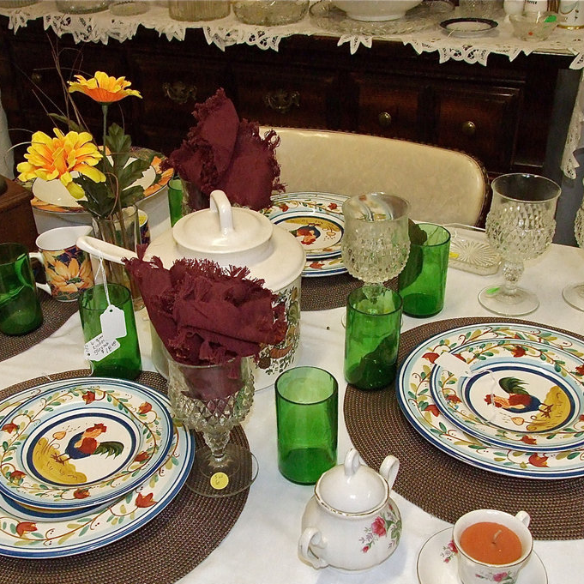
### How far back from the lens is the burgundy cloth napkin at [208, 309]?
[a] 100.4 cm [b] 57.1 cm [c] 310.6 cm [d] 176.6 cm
[a] 100.4 cm

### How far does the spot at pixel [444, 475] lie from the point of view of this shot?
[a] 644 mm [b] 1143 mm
[b] 1143 mm

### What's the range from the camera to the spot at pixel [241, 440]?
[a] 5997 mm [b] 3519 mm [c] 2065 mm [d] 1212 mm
[d] 1212 mm

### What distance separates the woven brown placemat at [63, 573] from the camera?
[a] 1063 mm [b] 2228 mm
[a] 1063 mm

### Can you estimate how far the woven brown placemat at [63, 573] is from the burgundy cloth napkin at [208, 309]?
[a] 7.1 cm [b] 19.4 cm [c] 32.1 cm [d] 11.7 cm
[c] 32.1 cm

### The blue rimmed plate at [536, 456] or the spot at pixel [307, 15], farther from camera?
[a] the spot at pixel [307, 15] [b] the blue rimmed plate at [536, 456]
[a] the spot at pixel [307, 15]

